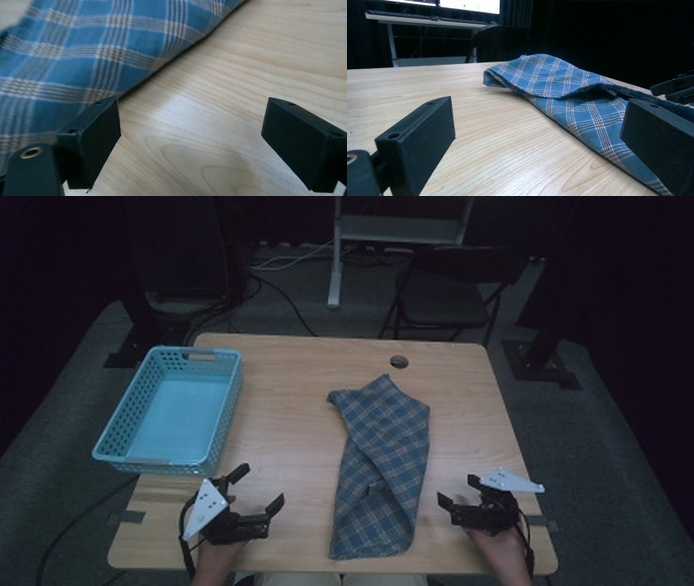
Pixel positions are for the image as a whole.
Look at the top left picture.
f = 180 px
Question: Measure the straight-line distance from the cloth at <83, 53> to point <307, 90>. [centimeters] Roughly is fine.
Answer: about 17 cm

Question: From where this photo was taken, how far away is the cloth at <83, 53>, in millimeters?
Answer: about 120 mm

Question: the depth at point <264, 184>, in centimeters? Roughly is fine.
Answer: about 10 cm

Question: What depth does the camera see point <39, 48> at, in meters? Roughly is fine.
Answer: about 0.12 m

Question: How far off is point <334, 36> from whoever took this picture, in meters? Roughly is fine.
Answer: about 0.16 m

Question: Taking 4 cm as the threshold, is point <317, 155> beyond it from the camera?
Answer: yes

